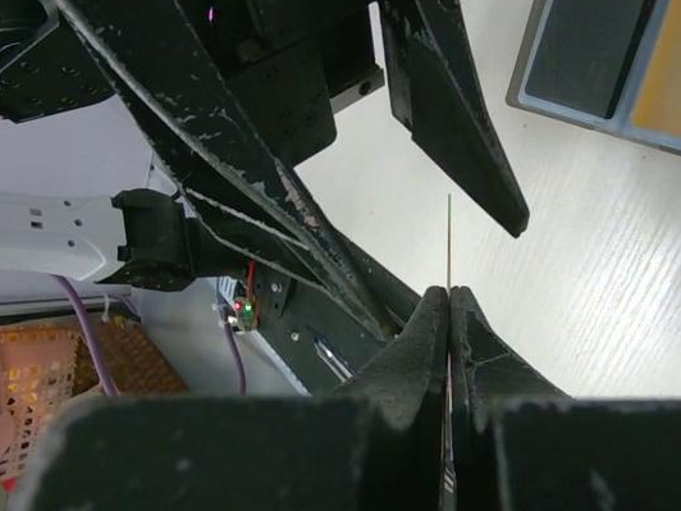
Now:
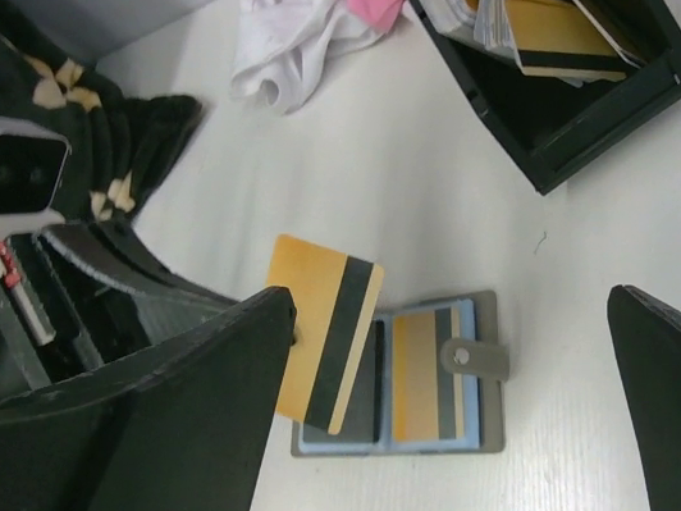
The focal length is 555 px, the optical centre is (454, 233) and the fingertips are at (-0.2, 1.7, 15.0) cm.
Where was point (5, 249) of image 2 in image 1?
out of view
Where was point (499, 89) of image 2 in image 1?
out of view
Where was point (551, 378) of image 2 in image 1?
out of view
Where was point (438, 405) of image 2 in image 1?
out of view
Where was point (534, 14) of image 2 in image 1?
out of view
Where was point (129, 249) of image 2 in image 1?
out of view
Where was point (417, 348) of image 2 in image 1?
out of view
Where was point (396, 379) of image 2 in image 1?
[658, 52]
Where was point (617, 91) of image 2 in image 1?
out of view
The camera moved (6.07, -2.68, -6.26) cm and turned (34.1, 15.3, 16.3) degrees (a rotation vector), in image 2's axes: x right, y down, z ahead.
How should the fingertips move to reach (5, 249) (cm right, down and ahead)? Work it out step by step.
Same point in image 1: out of view, so can't triangulate
Depth by eye ≈ 24.0 cm
Right of the camera ≈ -19.6 cm
Down from the camera ≈ 0.7 cm
Offset = (right, down, depth) - fingertips = (-19.6, 0.7, 24.0) - (-0.2, 1.7, 15.0) = (-19.4, -1.0, 9.0) cm
Between the fingers? no
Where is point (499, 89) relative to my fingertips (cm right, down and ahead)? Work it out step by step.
Same point in image 1: out of view, so can't triangulate
Depth by eye ≈ 37.4 cm
Right of the camera = (x - centre x) · depth / focal length = (499 - 454) · 37.4 / 555 = 3.0 cm
Down from the camera = (y - centre y) · depth / focal length = (89 - 233) · 37.4 / 555 = -9.7 cm
Offset = (right, down, depth) - fingertips = (3.0, -9.7, 37.4) - (-0.2, 1.7, 15.0) = (3.2, -11.4, 22.4) cm
Between the fingers? no
